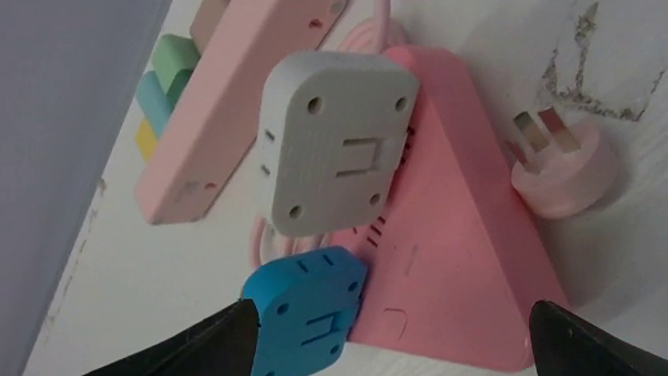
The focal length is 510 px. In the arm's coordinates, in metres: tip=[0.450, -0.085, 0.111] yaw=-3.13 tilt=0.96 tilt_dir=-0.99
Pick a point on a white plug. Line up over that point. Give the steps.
White plug: at (334, 116)
Spot straight below the gripper: (478, 288)
Offset right in the picture: about -0.025 m
Offset up in the picture: about 0.059 m
Picture right, in the arm's axes = (cos(yaw), sin(yaw)) = (cos(-3.13), sin(-3.13)) = (-1.000, -0.012)
Picture up, in the arm's axes = (-sin(yaw), cos(yaw)) = (0.012, -1.000)
Move = offset right * picture right + offset up * picture up = -0.025 * (-1.000, -0.012) + 0.059 * (0.012, -1.000) = (0.026, -0.059) m
New position = tip + move = (0.450, -0.085) + (0.026, -0.059) = (0.476, -0.144) m
Distance to move = sqrt(0.026^2 + (-0.059)^2) = 0.064 m
Already lined up (within 0.02 m)? 0.064 >= 0.02, so no
